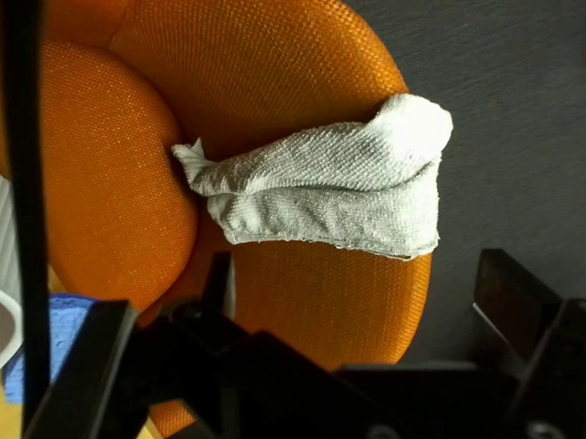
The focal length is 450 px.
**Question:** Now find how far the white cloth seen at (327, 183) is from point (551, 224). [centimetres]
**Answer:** I'd say 178.6 cm.

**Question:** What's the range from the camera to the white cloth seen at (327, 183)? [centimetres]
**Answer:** It's 45.8 cm away.

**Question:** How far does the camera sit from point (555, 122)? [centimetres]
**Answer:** Maybe 168.9 cm.

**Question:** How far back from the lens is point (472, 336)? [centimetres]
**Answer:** Looks like 201.4 cm.

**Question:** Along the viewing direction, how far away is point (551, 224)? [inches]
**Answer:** It's about 75.1 in away.

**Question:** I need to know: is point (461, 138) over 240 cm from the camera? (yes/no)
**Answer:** no

